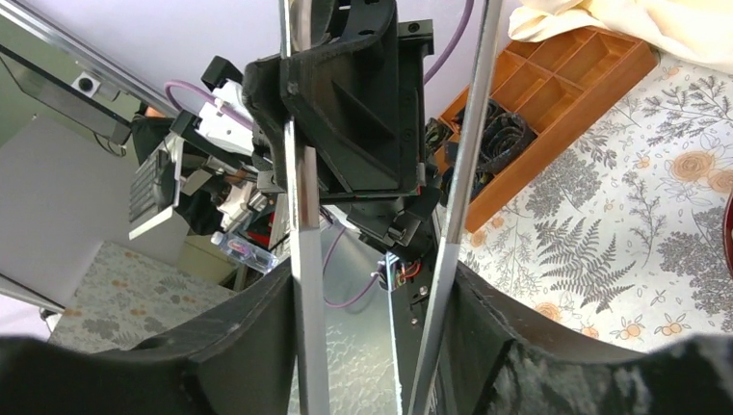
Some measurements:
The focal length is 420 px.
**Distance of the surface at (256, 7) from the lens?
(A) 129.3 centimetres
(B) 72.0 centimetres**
B

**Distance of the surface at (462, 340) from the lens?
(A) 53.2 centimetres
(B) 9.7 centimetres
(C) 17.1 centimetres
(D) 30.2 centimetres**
B

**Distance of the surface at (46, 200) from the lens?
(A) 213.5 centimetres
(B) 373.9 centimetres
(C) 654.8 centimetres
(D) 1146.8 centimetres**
A

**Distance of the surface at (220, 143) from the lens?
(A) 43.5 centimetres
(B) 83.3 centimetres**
A

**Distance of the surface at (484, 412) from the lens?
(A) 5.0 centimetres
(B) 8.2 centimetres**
B

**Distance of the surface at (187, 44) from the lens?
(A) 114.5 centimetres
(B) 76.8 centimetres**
B

